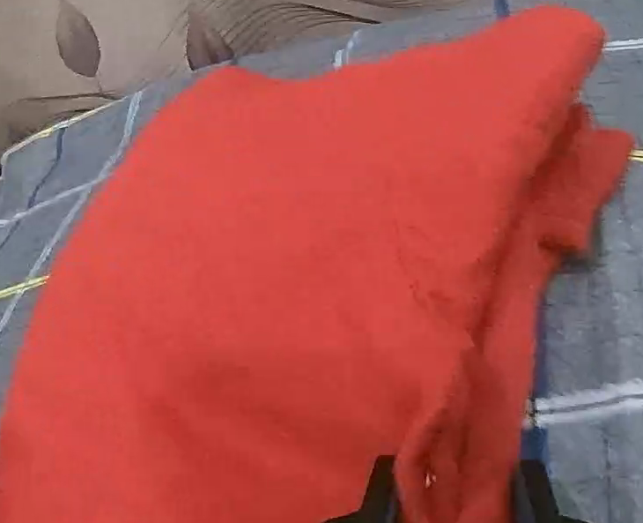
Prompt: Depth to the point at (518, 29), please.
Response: 16.9 centimetres

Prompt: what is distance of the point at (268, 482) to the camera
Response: 12.3 centimetres

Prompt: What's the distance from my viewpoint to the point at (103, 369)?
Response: 15.4 centimetres

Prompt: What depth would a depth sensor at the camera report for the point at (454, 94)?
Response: 16.0 centimetres

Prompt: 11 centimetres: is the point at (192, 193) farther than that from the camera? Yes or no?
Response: yes

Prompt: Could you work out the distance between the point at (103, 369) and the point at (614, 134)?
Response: 19.1 centimetres

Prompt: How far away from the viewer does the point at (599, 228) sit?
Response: 16.3 centimetres

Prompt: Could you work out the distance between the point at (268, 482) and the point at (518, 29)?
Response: 16.3 centimetres

